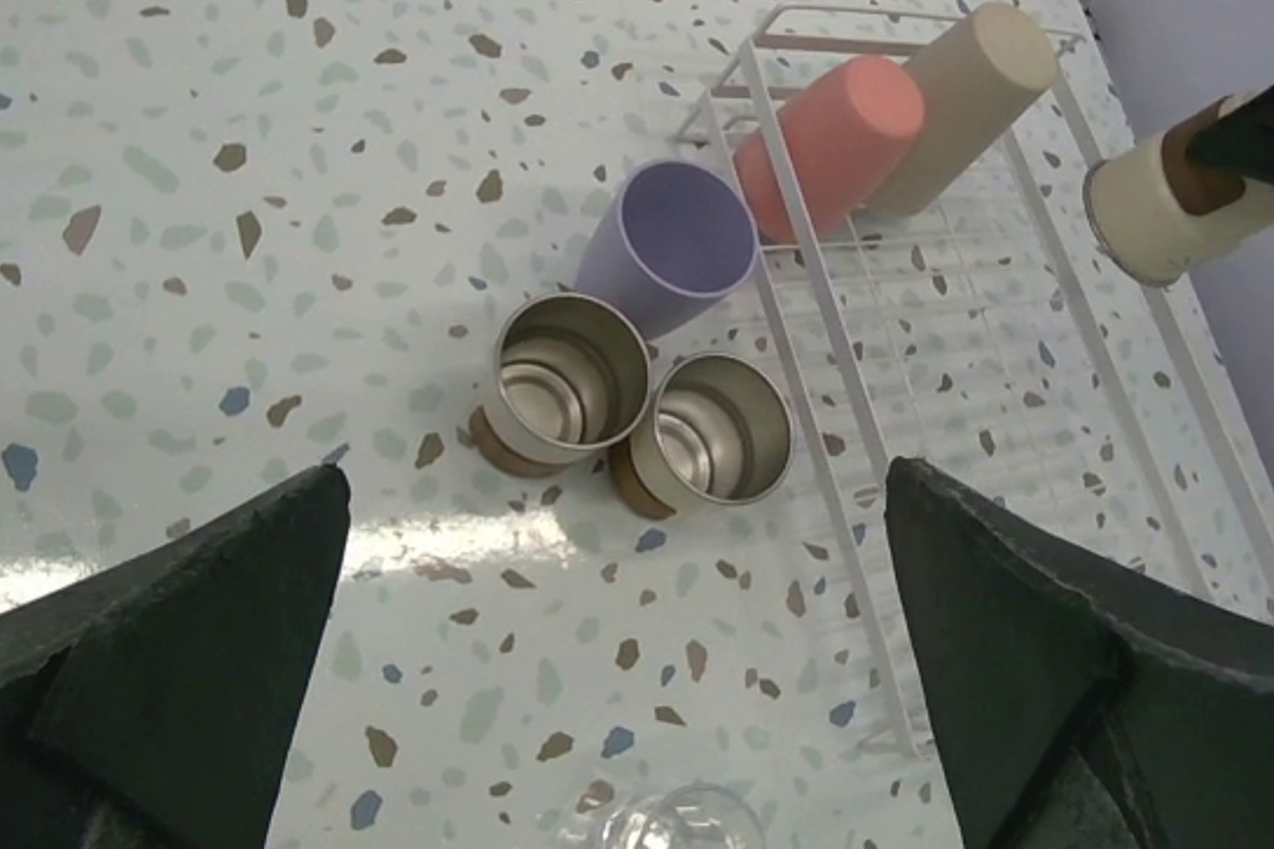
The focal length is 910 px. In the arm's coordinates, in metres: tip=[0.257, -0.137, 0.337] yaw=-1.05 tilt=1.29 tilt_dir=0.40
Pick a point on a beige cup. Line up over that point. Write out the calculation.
Beige cup: at (714, 438)
Going straight down, the gripper lands at: (371, 650)
Gap right in the image: about 0.173 m
Gap up in the image: about 0.120 m
Image right, in the arm's axes = (cos(yaw), sin(yaw)) = (cos(-1.05), sin(-1.05)) = (0.498, -0.867)
Image up, in the arm's axes = (-sin(yaw), cos(yaw)) = (0.867, 0.498)
Move = gap right * image right + gap up * image up = 0.173 * (0.498, -0.867) + 0.120 * (0.867, 0.498) = (0.190, -0.090) m
Goal = tip + move = (0.257, -0.137) + (0.190, -0.090) = (0.447, -0.227) m
Length of the move = sqrt(0.190^2 + (-0.090)^2) = 0.210 m
Lined up already (within 0.02 m)? 0.210 >= 0.02, so no
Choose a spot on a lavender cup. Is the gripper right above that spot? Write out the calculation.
Lavender cup: at (672, 249)
Going straight down, the gripper lands at: (371, 650)
Gap right in the image: about 0.130 m
Gap up in the image: about 0.214 m
Image right, in the arm's axes = (cos(yaw), sin(yaw)) = (cos(-1.05), sin(-1.05)) = (0.498, -0.867)
Image up, in the arm's axes = (-sin(yaw), cos(yaw)) = (0.867, 0.498)
Move = gap right * image right + gap up * image up = 0.130 * (0.498, -0.867) + 0.214 * (0.867, 0.498) = (0.250, -0.006) m
Goal = tip + move = (0.257, -0.137) + (0.250, -0.006) = (0.507, -0.143) m
Length of the move = sqrt(0.250^2 + (-0.006)^2) = 0.250 m
Lined up (within 0.02 m)? 0.250 >= 0.02, so no
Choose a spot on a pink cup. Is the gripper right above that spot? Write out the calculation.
Pink cup: at (854, 122)
Going straight down, the gripper lands at: (371, 650)
Gap right in the image: about 0.191 m
Gap up in the image: about 0.252 m
Image right, in the arm's axes = (cos(yaw), sin(yaw)) = (cos(-1.05), sin(-1.05)) = (0.498, -0.867)
Image up, in the arm's axes = (-sin(yaw), cos(yaw)) = (0.867, 0.498)
Move = gap right * image right + gap up * image up = 0.191 * (0.498, -0.867) + 0.252 * (0.867, 0.498) = (0.314, -0.040) m
Goal = tip + move = (0.257, -0.137) + (0.314, -0.040) = (0.571, -0.177) m
Length of the move = sqrt(0.314^2 + (-0.040)^2) = 0.317 m
Lined up (within 0.02 m)? 0.317 >= 0.02, so no
